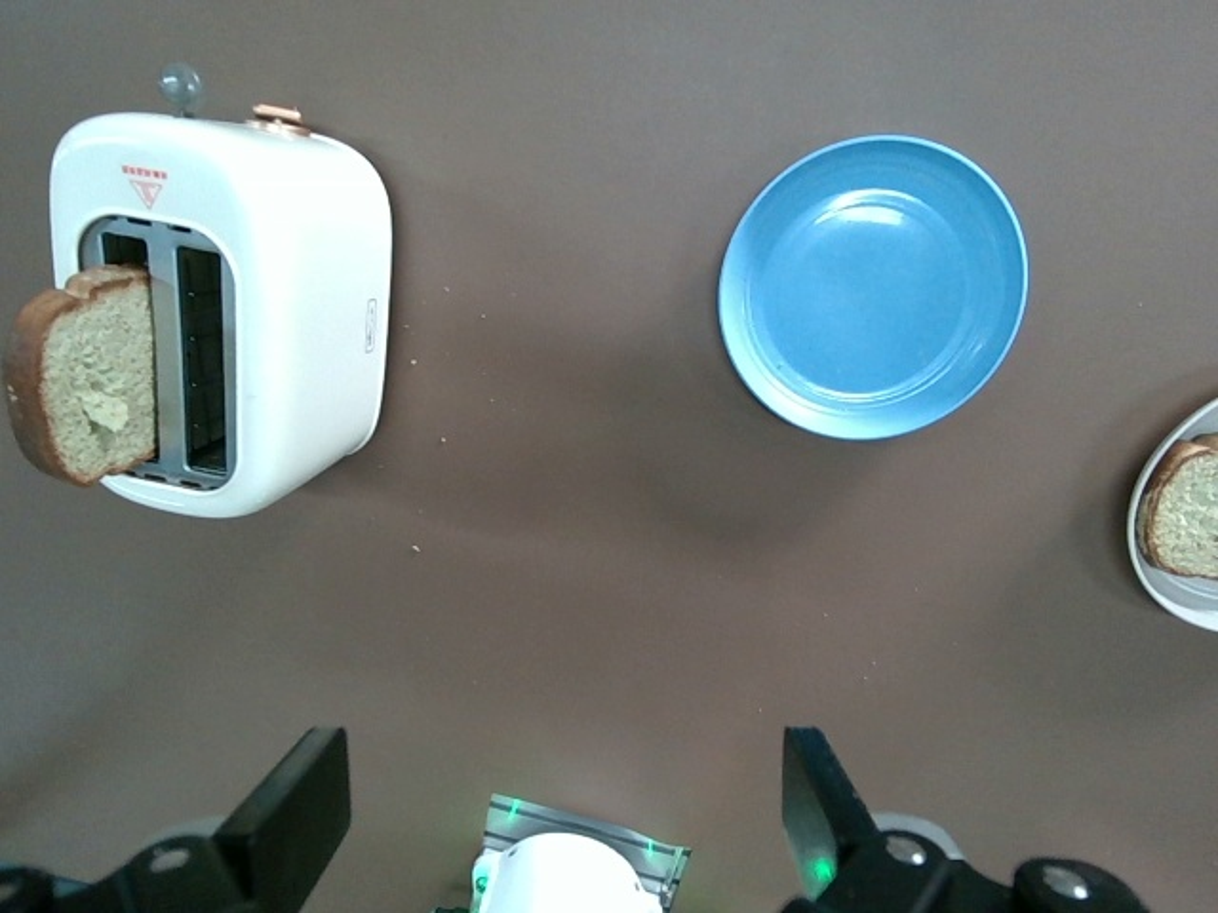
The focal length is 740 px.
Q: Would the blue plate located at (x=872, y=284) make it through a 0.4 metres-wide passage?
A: yes
